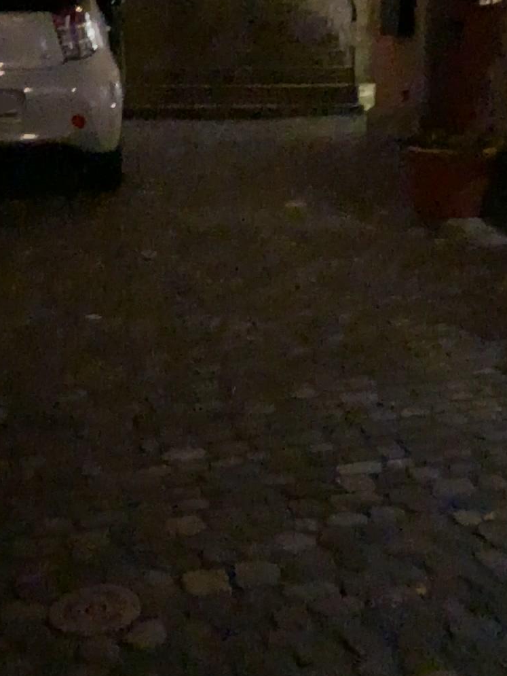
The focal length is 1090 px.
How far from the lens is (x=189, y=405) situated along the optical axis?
327 cm

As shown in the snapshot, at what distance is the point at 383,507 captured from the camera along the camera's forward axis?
8.73 feet

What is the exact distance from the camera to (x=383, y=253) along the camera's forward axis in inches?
189

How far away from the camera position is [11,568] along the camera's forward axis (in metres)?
2.44

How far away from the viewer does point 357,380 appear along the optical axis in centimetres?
343

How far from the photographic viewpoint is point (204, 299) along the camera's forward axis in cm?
423

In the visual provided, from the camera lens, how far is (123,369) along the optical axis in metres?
3.56

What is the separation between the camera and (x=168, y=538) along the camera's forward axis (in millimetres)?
2554

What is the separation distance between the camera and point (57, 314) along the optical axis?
411cm
